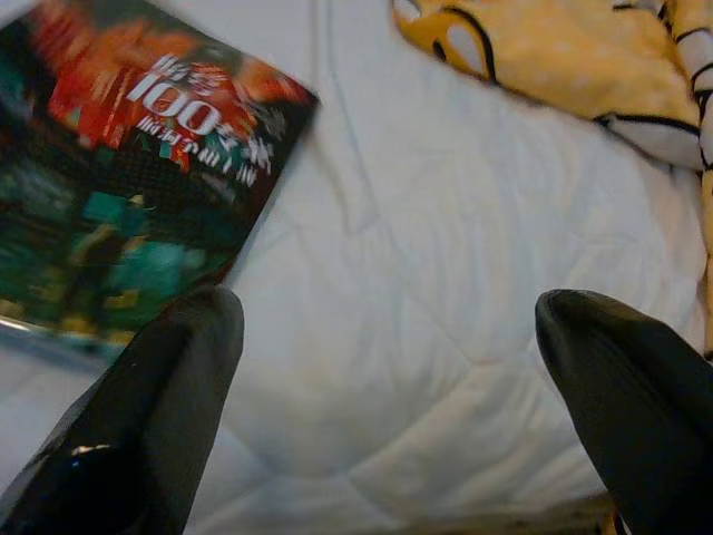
Input: Between the surface at (407, 392) and the surface at (528, 93), which is nearer the lens?
Output: the surface at (407, 392)
Input: If I drew a straight line from the surface at (528, 93) to the surface at (199, 35), how long would it be, in centimetres?
Output: 23.3 cm
Input: Compute the depth of the surface at (684, 96) in camera coordinates. Measure in centimetres.
Output: 31.2 cm
Input: Tell me how far into the scene the surface at (46, 293) sits, measured from the camera. Measure in centimetres.
Output: 18.8 cm
Input: Please determine how far apart the surface at (46, 293) and the surface at (407, 392) are. Measure in centimetres.
Output: 16.2 cm
Input: Give me the depth of the surface at (199, 35). Measure in centimetres.
Output: 29.0 cm
Input: What's farther from the viewpoint: the surface at (504, 329) or the surface at (677, 229)?
Output: the surface at (677, 229)
